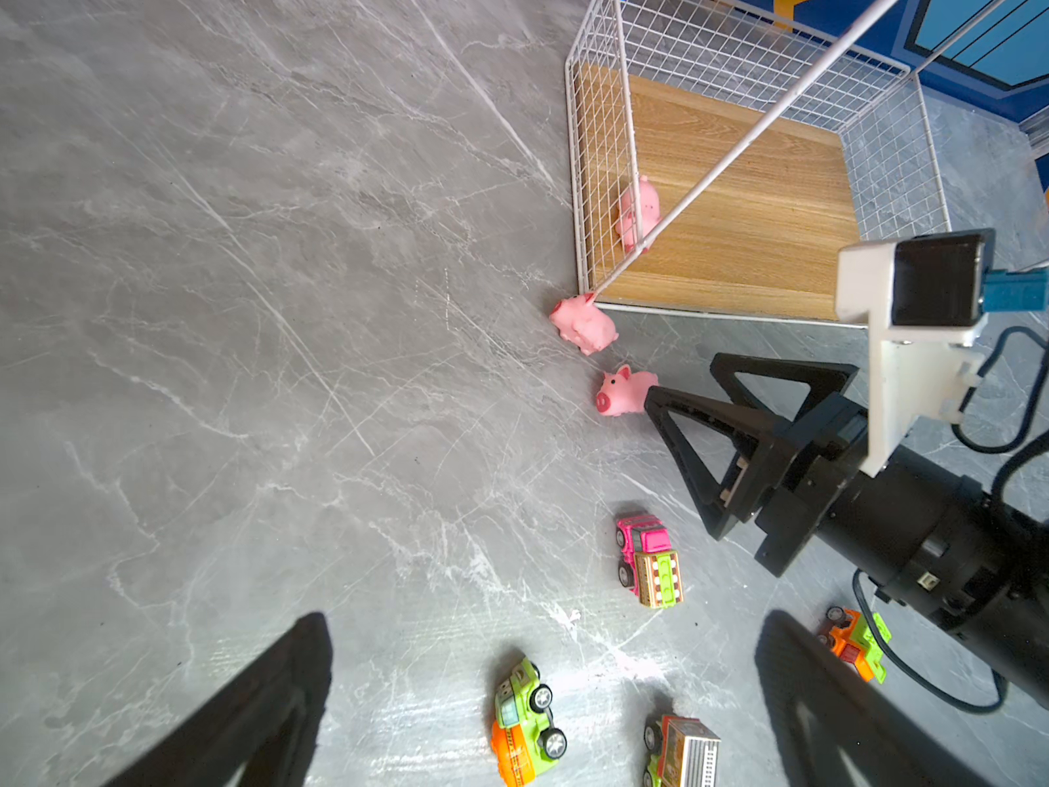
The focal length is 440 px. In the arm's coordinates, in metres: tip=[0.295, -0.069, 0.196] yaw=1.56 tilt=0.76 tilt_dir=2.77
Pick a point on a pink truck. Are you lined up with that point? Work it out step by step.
Pink truck: pixel (649, 575)
Spot straight below the gripper: (443, 552)
Offset right in the image ~ 0.120 m
Offset up in the image ~ -0.015 m
Image right, in the arm's axes = (cos(yaw), sin(yaw)) = (cos(1.56), sin(1.56)) = (0.011, 1.000)
Image up, in the arm's axes = (-sin(yaw), cos(yaw)) = (-1.000, 0.011)
Move = offset right * image right + offset up * image up = 0.120 * (0.011, 1.000) + (-0.015) * (-1.000, 0.011) = (0.016, 0.120) m
Target = tip + move = (0.295, -0.069) + (0.016, 0.120) = (0.311, 0.051) m
Length of the move = sqrt(0.016**2 + 0.120**2) = 0.121 m
Lined up (within 0.02 m)? 0.121 >= 0.02, so no
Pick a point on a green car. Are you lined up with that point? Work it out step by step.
Green car: pixel (526, 742)
Spot straight below the gripper: (443, 552)
Offset right in the image ~ 0.046 m
Offset up in the image ~ -0.090 m
Image right, in the arm's axes = (cos(yaw), sin(yaw)) = (cos(1.56), sin(1.56)) = (0.011, 1.000)
Image up, in the arm's axes = (-sin(yaw), cos(yaw)) = (-1.000, 0.011)
Move = offset right * image right + offset up * image up = 0.046 * (0.011, 1.000) + (-0.090) * (-1.000, 0.011) = (0.091, 0.045) m
Target = tip + move = (0.295, -0.069) + (0.091, 0.045) = (0.386, -0.024) m
Length of the move = sqrt(0.091**2 + 0.045**2) = 0.102 m
Lined up (within 0.02 m)? 0.102 >= 0.02, so no
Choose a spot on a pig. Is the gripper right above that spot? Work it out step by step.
Pig: pixel (583, 323)
Spot straight below the gripper: (443, 552)
Offset right in the image ~ 0.081 m
Offset up in the image ~ 0.134 m
Image right, in the arm's axes = (cos(yaw), sin(yaw)) = (cos(1.56), sin(1.56)) = (0.011, 1.000)
Image up, in the arm's axes = (-sin(yaw), cos(yaw)) = (-1.000, 0.011)
Move = offset right * image right + offset up * image up = 0.081 * (0.011, 1.000) + 0.134 * (-1.000, 0.011) = (-0.133, 0.082) m
Target = tip + move = (0.295, -0.069) + (-0.133, 0.082) = (0.162, 0.013) m
Length of the move = sqrt((-0.133)**2 + 0.082**2) = 0.156 m
Lined up (within 0.02 m)? 0.156 >= 0.02, so no
